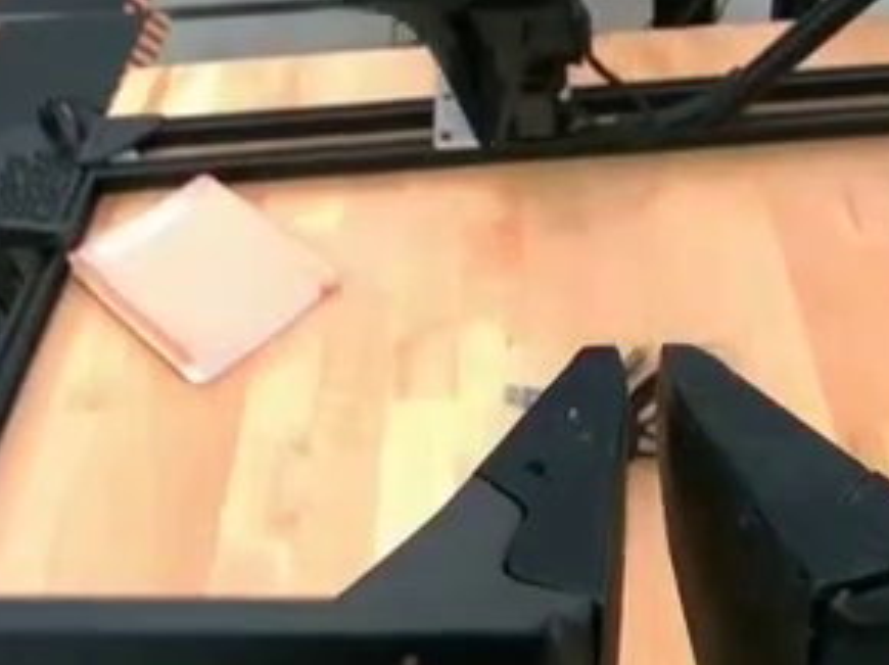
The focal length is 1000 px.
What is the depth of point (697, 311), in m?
0.70
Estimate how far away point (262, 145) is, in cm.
83.3
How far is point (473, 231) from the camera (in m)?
0.77
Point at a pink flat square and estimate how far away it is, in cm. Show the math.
Position in the image: (200, 271)
Opposite edges: (138, 336), (262, 212)
Span in pixels = √((262 - 138)² + (336 - 212)²) = 175 px
True span ≈ 13.3 cm
Depth = focal length × true span / span in pixels = 1000 × 13.3 / 175 = 76.0 cm
